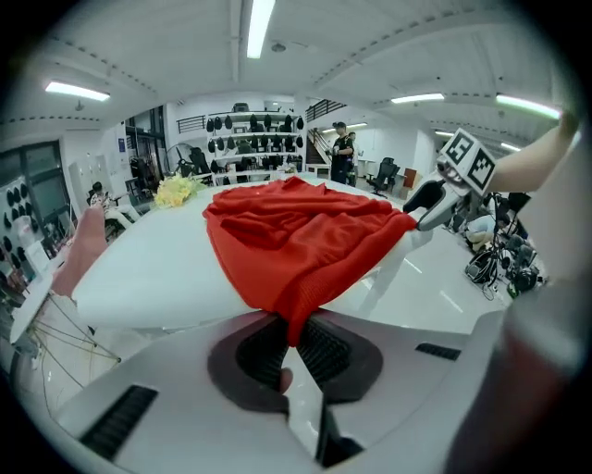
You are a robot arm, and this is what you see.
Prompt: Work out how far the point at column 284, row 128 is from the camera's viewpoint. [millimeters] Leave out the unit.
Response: 2545

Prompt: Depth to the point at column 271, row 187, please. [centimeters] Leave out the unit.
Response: 41.1

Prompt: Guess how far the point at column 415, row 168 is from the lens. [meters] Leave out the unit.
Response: 3.482

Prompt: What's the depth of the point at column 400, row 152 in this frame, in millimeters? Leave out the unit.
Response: 3753

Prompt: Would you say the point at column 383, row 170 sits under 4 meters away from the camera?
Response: yes

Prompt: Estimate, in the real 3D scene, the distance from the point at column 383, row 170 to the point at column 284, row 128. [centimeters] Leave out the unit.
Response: 249.6

